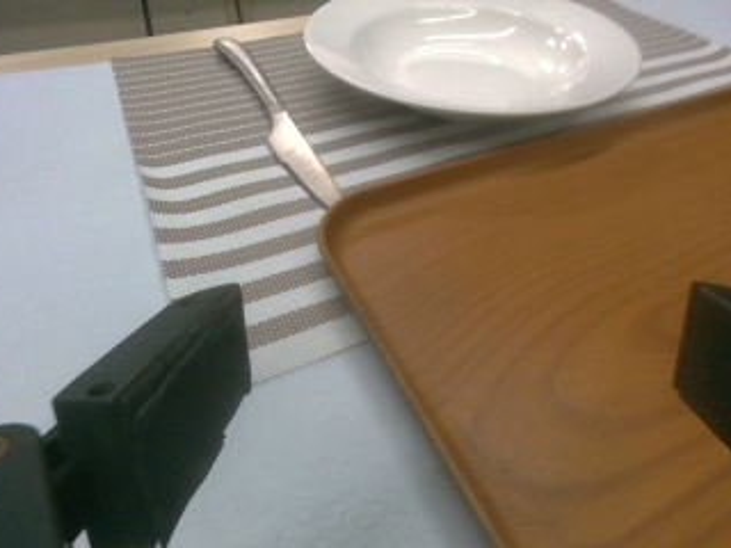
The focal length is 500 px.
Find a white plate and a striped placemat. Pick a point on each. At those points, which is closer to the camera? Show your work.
White plate: at (471, 58), depth ≈ 35.5 cm
Striped placemat: at (236, 215), depth ≈ 23.3 cm
Comparison: 23.3 < 35.5
Closer: striped placemat
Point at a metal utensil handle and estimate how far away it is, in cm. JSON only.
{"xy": [229, 49], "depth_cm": 35.0}
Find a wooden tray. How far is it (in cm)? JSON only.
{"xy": [519, 259], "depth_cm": 21.8}
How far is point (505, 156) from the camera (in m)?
0.261
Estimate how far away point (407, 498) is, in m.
0.150
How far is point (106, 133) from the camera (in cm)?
27.8
